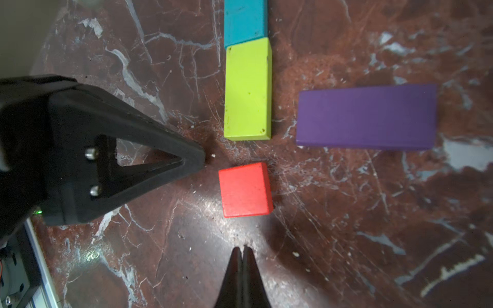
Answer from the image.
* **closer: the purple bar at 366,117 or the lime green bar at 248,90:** The purple bar
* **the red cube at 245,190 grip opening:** 3.2 cm
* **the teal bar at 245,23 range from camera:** 11.7 cm
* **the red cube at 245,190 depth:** 10.8 cm
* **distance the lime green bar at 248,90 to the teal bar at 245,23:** 4.4 cm
